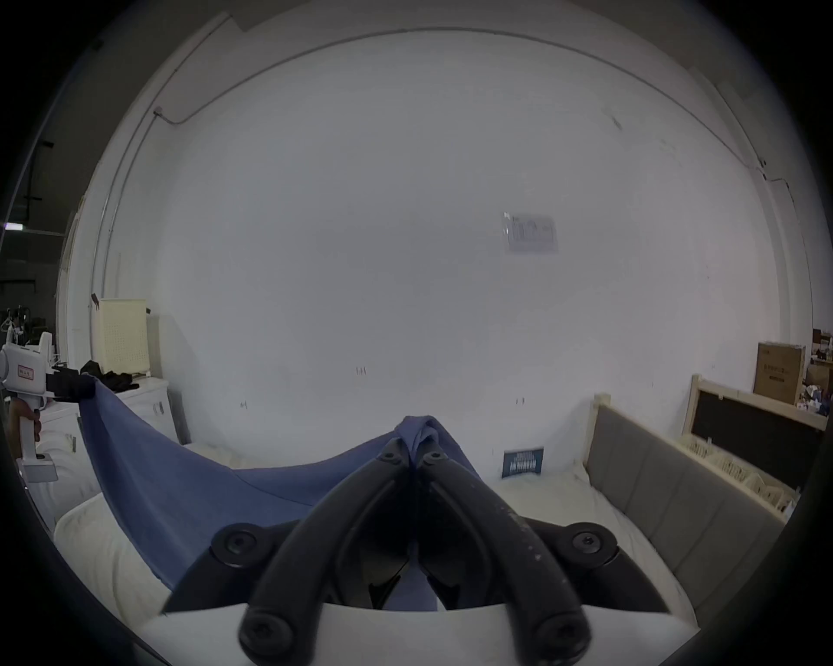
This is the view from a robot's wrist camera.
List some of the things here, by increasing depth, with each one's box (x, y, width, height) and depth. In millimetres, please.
white pillow: [492, 462, 205, 165], 654 mm
dark blue box: [502, 448, 42, 30], 899 mm

